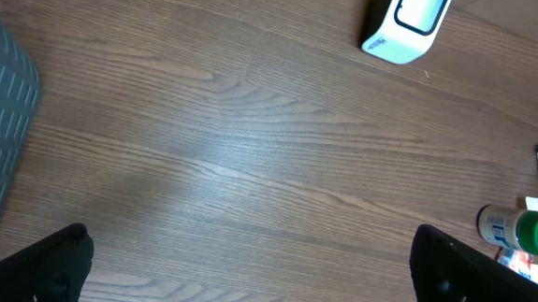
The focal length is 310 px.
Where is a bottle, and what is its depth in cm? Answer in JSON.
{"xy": [507, 225], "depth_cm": 47.3}
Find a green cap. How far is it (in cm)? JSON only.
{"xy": [524, 233], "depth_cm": 45.0}
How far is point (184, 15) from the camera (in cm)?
42.6
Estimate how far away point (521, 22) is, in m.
0.55
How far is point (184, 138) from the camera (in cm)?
41.2
